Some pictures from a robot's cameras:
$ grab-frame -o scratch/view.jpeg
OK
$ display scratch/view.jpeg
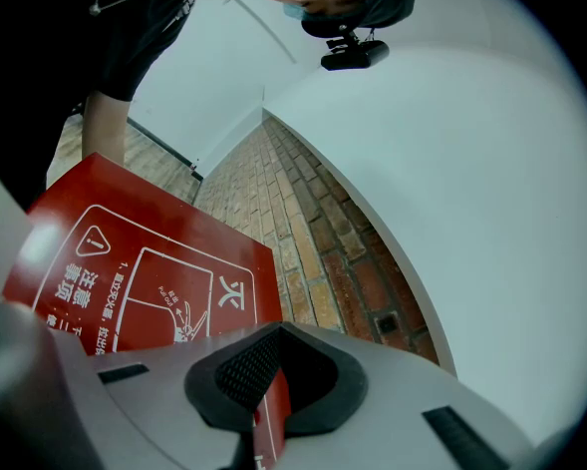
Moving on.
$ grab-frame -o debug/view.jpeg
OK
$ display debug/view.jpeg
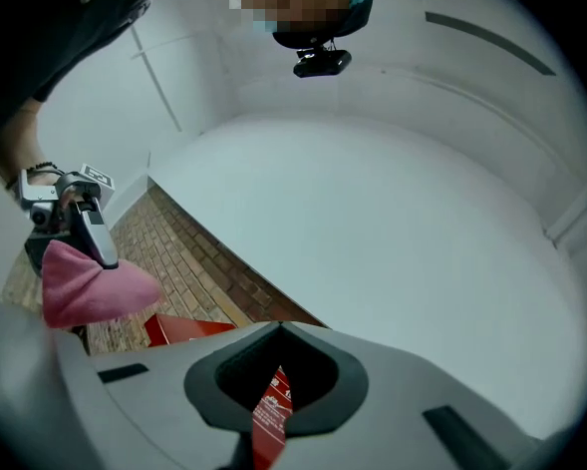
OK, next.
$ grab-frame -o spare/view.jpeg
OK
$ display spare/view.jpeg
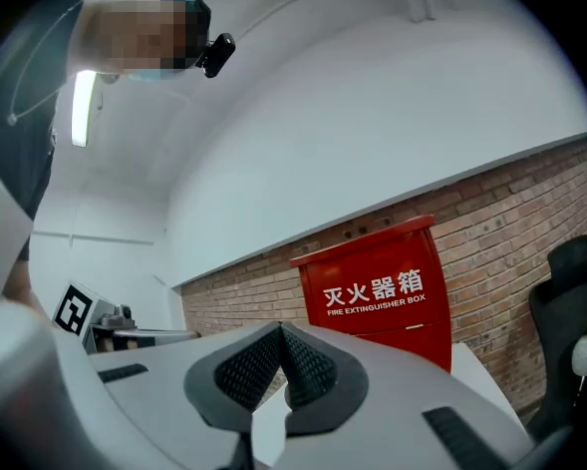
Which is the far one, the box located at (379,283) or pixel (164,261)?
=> Pixel (164,261).
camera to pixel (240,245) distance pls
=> Around 95.0cm.
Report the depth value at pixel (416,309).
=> Around 24.6cm.
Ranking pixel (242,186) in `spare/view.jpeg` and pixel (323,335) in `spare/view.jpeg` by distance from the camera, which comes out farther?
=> Pixel (242,186) in `spare/view.jpeg`.
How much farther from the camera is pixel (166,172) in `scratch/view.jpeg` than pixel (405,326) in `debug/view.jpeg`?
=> 133.7cm.
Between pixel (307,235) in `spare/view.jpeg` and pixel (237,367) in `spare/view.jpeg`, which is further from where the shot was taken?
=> Pixel (307,235) in `spare/view.jpeg`.
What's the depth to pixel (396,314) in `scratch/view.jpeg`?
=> Around 23.9cm.
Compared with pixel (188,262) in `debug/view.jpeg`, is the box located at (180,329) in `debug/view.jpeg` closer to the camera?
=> Yes.
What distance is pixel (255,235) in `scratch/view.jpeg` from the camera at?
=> Around 60.1cm.
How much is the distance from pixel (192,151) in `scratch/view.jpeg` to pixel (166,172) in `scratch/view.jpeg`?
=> Around 55.4cm.
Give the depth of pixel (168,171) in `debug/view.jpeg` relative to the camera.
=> Around 113.9cm.
